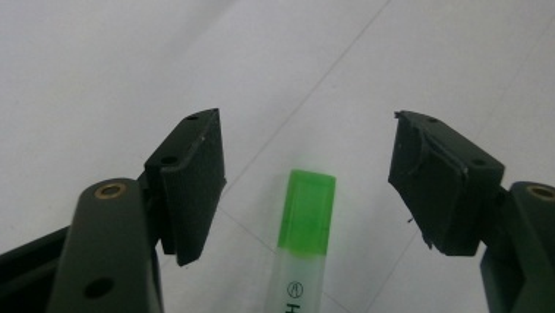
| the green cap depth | 5.8 inches. |
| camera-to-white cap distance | Not found. |
